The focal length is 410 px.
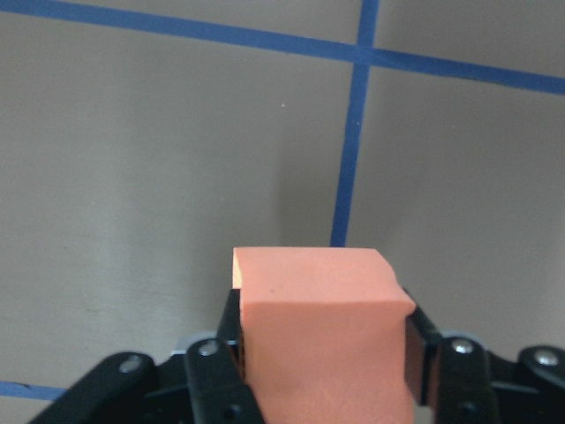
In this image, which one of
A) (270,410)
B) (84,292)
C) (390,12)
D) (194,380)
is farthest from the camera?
(84,292)

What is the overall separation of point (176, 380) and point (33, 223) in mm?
199

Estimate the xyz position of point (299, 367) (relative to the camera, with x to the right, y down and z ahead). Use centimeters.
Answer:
(0.3, 5.2, 13.8)

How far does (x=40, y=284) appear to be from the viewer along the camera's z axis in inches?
10.16

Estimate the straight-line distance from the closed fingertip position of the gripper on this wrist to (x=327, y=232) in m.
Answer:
0.10

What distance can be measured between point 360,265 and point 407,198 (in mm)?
105

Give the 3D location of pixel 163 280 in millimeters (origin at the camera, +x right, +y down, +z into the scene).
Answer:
(-80, 44, 260)

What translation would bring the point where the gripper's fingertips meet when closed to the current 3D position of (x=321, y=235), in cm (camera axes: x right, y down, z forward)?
(0.9, -2.3, 10.0)

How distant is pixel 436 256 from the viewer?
0.26 meters

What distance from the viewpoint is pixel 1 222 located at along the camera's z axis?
25.0 centimetres

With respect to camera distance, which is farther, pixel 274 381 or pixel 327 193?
pixel 327 193

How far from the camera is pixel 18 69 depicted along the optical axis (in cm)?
23.4

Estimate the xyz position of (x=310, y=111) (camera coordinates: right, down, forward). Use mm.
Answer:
(12, -59, 245)

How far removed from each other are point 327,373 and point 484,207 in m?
0.17

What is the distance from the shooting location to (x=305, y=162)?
250 mm

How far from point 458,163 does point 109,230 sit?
0.715 ft

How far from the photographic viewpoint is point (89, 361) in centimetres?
26.9

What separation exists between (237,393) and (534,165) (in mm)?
244

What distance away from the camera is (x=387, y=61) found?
24.1 cm

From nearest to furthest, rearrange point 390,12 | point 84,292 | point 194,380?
point 194,380, point 390,12, point 84,292

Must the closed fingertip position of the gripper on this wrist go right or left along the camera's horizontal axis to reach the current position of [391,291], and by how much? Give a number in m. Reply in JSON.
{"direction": "right", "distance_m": 0.024}

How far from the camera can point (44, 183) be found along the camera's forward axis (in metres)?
0.25

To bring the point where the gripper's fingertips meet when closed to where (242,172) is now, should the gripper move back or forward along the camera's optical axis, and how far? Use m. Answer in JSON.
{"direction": "forward", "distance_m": 0.091}

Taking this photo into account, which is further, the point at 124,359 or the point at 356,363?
the point at 356,363

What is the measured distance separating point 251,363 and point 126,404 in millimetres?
46

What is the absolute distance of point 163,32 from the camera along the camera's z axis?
234 mm

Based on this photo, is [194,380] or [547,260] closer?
[194,380]
